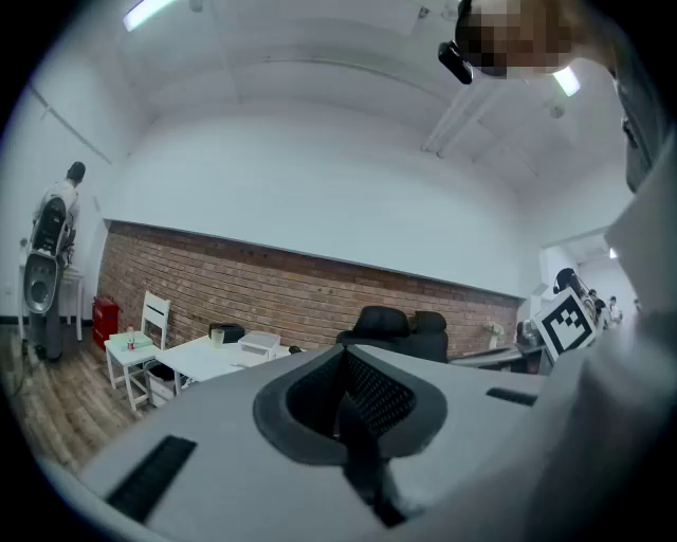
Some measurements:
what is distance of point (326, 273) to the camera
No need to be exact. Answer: 113 centimetres
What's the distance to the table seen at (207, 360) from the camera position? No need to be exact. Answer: 56 centimetres
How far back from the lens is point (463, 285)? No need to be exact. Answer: 115 centimetres
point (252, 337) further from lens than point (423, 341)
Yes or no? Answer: no
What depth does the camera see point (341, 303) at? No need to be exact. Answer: 112 centimetres
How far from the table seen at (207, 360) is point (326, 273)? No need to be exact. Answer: 87 centimetres
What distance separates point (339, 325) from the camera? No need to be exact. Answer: 109 centimetres
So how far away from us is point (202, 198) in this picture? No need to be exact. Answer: 93 centimetres
